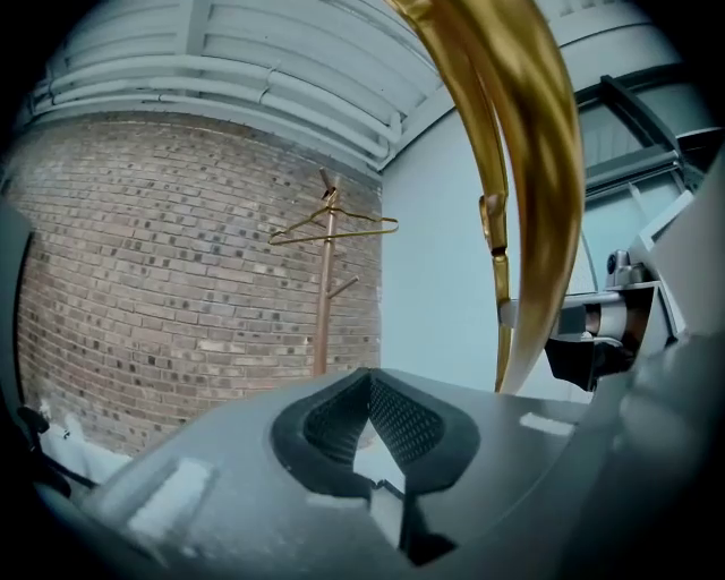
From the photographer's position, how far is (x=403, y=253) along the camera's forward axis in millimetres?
1087

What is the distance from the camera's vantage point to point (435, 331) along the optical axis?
2.658 ft

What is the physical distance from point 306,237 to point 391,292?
64.3 cm

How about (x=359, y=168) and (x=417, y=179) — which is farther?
(x=359, y=168)

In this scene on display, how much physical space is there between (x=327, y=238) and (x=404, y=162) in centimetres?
125.4

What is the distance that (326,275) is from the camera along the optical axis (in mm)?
422

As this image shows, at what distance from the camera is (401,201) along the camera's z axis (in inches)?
46.49

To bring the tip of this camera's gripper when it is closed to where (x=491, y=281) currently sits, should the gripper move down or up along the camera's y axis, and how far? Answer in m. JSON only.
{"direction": "up", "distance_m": 0.079}

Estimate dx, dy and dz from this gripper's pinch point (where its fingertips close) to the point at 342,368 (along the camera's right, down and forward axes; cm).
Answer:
(-13.9, 43.0, 84.6)

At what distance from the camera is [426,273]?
3.002 feet

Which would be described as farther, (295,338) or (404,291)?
(404,291)

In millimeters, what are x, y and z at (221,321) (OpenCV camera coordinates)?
(-666, 156, 650)

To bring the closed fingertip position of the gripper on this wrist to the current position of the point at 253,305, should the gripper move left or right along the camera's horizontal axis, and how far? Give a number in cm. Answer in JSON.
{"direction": "left", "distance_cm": 55.3}

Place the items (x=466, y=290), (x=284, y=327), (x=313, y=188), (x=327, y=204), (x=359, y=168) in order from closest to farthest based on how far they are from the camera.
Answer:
(x=327, y=204)
(x=466, y=290)
(x=284, y=327)
(x=313, y=188)
(x=359, y=168)

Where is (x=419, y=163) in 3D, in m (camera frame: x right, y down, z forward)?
(0.404, -0.914, 1.061)

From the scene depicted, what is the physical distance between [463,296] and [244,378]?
110.2 cm

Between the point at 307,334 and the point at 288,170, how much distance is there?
105.1 cm

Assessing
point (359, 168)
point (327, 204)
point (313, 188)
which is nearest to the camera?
point (327, 204)

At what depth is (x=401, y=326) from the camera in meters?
1.008

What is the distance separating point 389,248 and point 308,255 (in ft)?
1.897

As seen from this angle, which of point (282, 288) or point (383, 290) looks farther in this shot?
point (383, 290)

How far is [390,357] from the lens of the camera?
104.6 centimetres

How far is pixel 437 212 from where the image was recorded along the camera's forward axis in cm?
89.8

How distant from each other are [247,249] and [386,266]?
2.896 feet

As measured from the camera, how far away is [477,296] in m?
0.659

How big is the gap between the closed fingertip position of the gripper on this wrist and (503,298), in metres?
0.132

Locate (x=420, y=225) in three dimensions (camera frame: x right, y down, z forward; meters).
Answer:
(0.347, -0.383, 0.994)
